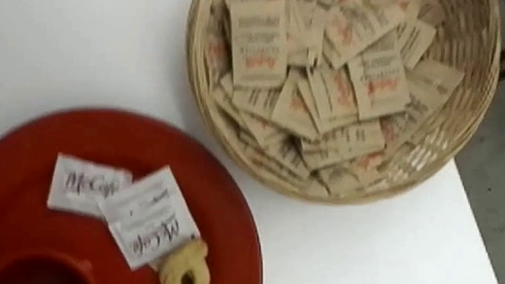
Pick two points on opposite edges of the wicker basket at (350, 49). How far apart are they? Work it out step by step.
Actual span ≈ 23.8 cm
Edges: (187, 49), (499, 49)
Span in the image = 499 - 187 = 312 px
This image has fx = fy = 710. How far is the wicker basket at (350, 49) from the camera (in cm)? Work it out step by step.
Depth = focal length × actual span / span in the image = 710 × 23.8 / 312 = 54.2 cm
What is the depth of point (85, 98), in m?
0.58
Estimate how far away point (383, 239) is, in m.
0.60
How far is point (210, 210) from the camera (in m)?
0.59
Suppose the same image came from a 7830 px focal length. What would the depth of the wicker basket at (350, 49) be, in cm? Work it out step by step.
Depth = focal length × actual span / span in the image = 7830 × 23.8 / 312 = 597.3 cm
